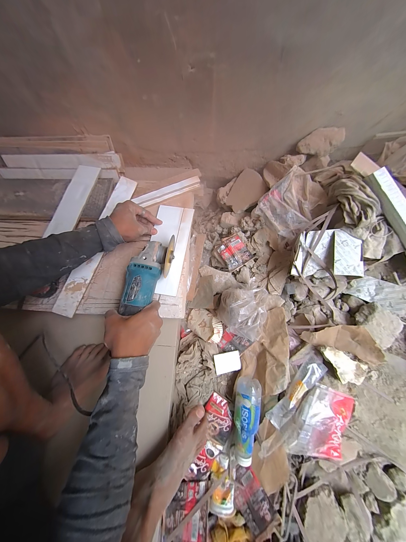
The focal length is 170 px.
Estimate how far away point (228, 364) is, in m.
0.485
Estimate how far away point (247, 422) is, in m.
0.404
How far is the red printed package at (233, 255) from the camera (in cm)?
57.1
